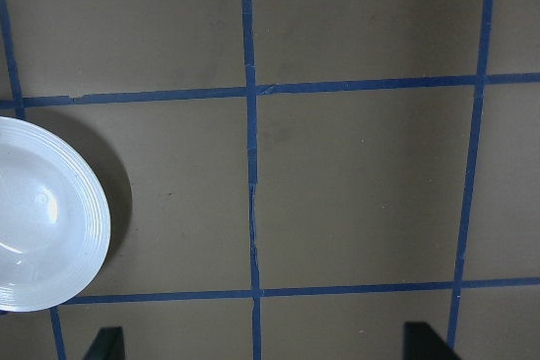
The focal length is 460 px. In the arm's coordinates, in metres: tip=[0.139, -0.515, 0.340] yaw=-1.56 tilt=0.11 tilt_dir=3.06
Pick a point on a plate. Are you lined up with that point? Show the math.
Plate: pixel (11, 219)
Where the gripper would land: (241, 153)
Gap right in the image ≈ -0.258 m
Gap up in the image ≈ -0.069 m
Image right, in the arm's axes = (cos(yaw), sin(yaw)) = (cos(-1.56), sin(-1.56)) = (0.011, -1.000)
Image up, in the arm's axes = (-sin(yaw), cos(yaw)) = (1.000, 0.011)
Move = gap right × image right + gap up × image up = -0.258 × (0.011, -1.000) + (-0.069) × (1.000, 0.011) = (-0.072, 0.257) m
Target = tip + move = (0.139, -0.515) + (-0.072, 0.257) = (0.067, -0.258) m
Length of the move = √((-0.072)² + 0.257²) = 0.267 m
Lined up (within 0.02 m)? 0.267 ≥ 0.02, so no
